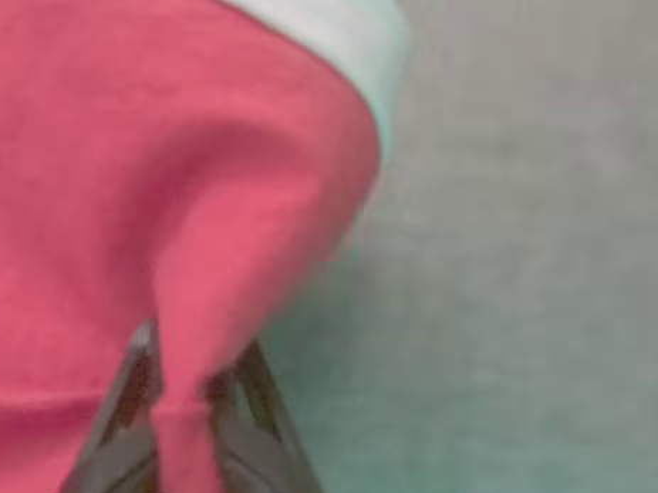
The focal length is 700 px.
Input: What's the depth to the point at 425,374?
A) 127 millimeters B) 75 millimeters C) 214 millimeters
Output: A
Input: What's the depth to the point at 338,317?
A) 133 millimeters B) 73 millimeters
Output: A
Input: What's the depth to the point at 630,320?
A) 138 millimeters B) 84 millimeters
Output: A
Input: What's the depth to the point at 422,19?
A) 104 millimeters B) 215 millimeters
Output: B
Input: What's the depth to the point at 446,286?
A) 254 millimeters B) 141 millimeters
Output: B
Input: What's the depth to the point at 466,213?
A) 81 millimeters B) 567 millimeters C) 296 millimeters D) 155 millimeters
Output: D
